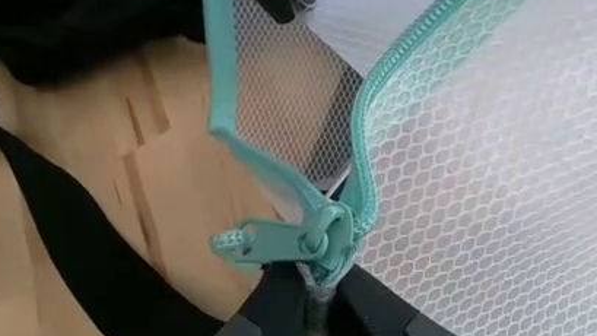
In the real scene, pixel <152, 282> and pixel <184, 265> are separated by 0.024 meters, point to point.
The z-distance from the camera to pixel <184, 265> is 0.286 meters.
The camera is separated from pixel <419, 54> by 0.115 meters.
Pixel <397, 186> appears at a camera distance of 0.120 meters.
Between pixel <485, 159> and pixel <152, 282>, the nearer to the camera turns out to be pixel <485, 159>.
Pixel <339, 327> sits 0.081 meters from the camera.
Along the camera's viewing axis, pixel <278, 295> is 0.080 meters out.
